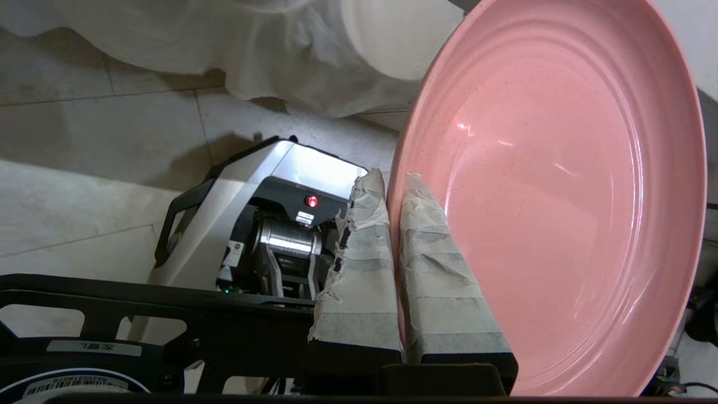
Relative to the camera, the spot at pixel (621, 168) sits at a depth of 7 inches.
From the lens, the spot at pixel (533, 314) is about 7 inches away.
The camera's distance to the spot at pixel (600, 139) comes out to 7 inches.
The extra depth of the spot at pixel (95, 228) over the spot at pixel (502, 75) is 26 inches.
Judging by eye, the spot at pixel (135, 215) is 33 inches from the camera.
The range from the camera to the spot at pixel (98, 252) is 32 inches.
